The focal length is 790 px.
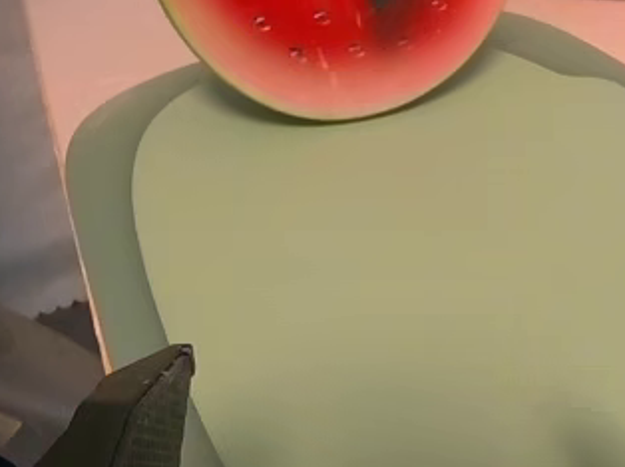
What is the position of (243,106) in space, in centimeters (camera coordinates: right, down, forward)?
(-2.7, -4.9, 32.0)

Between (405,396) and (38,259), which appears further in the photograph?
(38,259)

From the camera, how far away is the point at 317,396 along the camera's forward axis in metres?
0.20

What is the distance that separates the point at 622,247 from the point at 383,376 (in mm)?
86

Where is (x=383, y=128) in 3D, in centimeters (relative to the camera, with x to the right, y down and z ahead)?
(2.6, -3.8, 29.7)

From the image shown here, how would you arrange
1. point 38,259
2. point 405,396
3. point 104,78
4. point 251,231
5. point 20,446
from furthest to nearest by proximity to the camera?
point 38,259, point 20,446, point 104,78, point 251,231, point 405,396

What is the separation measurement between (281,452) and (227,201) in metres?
0.11

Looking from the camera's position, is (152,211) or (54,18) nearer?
(152,211)

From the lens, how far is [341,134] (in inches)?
11.70

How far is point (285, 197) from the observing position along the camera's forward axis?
270 mm

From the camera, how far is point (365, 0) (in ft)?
0.95

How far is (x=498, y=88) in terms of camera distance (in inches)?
12.18

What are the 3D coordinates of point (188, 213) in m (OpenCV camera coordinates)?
(-0.042, -0.006, 0.269)

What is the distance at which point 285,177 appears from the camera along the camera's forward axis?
28.0 centimetres

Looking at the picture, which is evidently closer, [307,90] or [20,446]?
[307,90]

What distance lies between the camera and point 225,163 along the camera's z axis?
29.0 cm

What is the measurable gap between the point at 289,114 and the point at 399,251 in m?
0.08

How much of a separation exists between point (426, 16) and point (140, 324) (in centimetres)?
15.3

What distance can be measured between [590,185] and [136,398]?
19.4 centimetres

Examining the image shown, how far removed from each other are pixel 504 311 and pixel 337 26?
0.13 m

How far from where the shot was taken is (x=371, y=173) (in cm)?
27.5

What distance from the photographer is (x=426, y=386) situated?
0.20m

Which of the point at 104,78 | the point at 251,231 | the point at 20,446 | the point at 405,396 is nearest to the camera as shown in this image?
the point at 405,396
